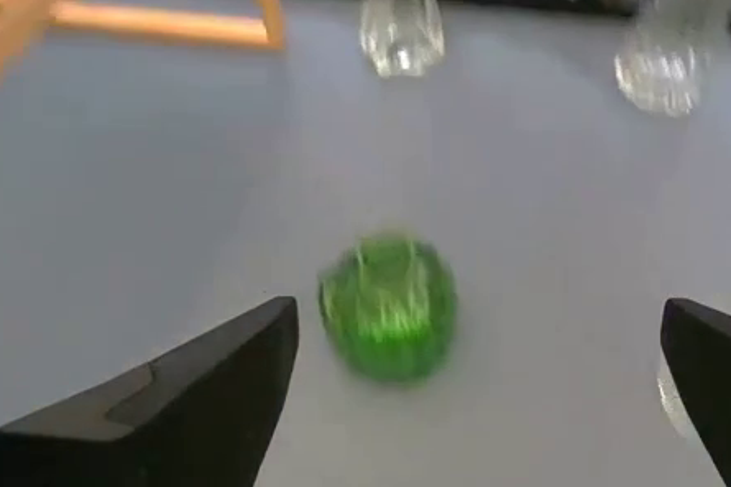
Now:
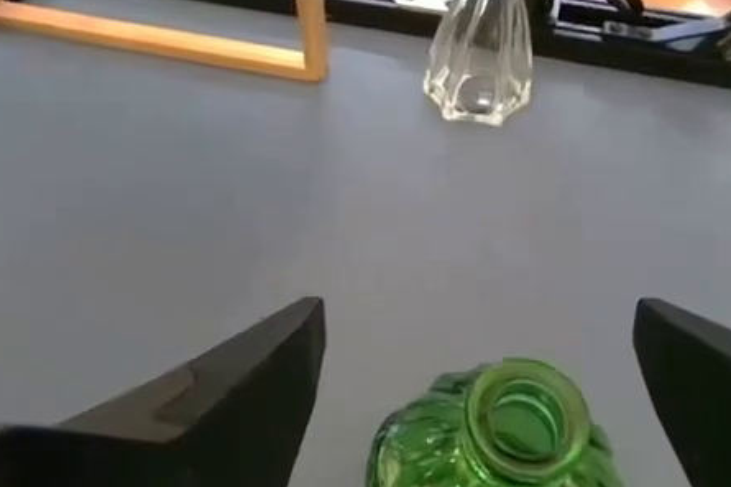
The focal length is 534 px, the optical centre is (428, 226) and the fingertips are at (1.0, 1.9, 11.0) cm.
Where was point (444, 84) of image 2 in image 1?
[375, 47]
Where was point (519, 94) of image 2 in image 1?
[436, 49]
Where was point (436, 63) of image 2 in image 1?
[367, 29]
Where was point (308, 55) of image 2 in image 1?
[268, 30]
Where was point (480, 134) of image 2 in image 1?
[407, 85]
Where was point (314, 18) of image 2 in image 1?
out of view
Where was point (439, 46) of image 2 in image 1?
[368, 15]
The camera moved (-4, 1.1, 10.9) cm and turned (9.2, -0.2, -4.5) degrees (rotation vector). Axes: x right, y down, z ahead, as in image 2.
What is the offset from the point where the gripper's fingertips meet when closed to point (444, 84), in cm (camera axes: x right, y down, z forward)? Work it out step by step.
In image 1: (375, 47)
Lens distortion: small
Corrected for the turn = (375, 47) rotated by (-9.2, 0.2, 4.5) degrees = (389, 135)
Parallax in x = 389 - 444 = -55 px
Pixels from centre = 389 - 428 = -39 px
Depth = (focal length · move right - pixels from centre · move ahead) / parallax = (534 · (-4) - (-39) · 10.9) / (-55) = (-2136 - (-425.1)) / (-55) = -1710.9 / (-55) = 31.1 cm
Right of the camera = (x - centre x) · depth / focal length = (444 - 428) · 31.1 / 534 = 0.9 cm
Down from the camera = (y - centre y) · depth / focal length = (84 - 226) · 31.1 / 534 = -8.3 cm
From the fingertips = (right, down, depth) - fingertips = (0.9, -8.3, 31.1) - (1.0, 1.9, 11.0) = (-0.1, -10.2, 20.1) cm
Between the fingers? no
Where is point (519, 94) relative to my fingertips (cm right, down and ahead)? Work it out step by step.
In image 1: (436, 49)
Lens distortion: small
Corrected for the turn = (436, 49) rotated by (-9.2, 0.2, 4.5) degrees = (448, 141)
Parallax in x = 448 - 519 = -71 px
Pixels from centre = 448 - 428 = 20 px
Depth = (focal length · move right - pixels from centre · move ahead) / parallax = (534 · (-4) - 20 · 10.9) / (-71) = (-2136 - 218) / (-71) = -2354 / (-71) = 33.2 cm
Right of the camera = (x - centre x) · depth / focal length = (519 - 428) · 33.2 / 534 = 5.7 cm
Down from the camera = (y - centre y) · depth / focal length = (94 - 226) · 33.2 / 534 = -8.2 cm
From the fingertips = (right, down, depth) - fingertips = (5.7, -8.2, 33.2) - (1.0, 1.9, 11.0) = (4.7, -10.1, 22.2) cm
Between the fingers? no
